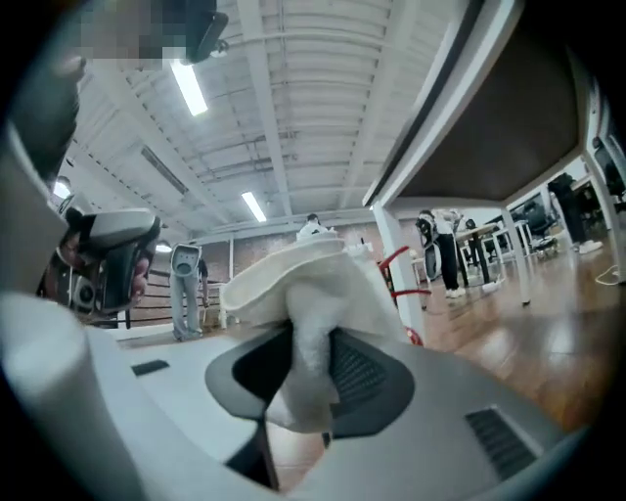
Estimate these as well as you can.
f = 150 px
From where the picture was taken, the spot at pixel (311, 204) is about 424.0 cm away.
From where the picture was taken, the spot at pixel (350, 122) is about 201.1 cm away.
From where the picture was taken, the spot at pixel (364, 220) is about 456.7 cm away.
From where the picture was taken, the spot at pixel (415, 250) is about 434.0 cm away.
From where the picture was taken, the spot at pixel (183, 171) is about 209.3 cm away.
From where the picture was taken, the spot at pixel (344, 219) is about 457.9 cm away.
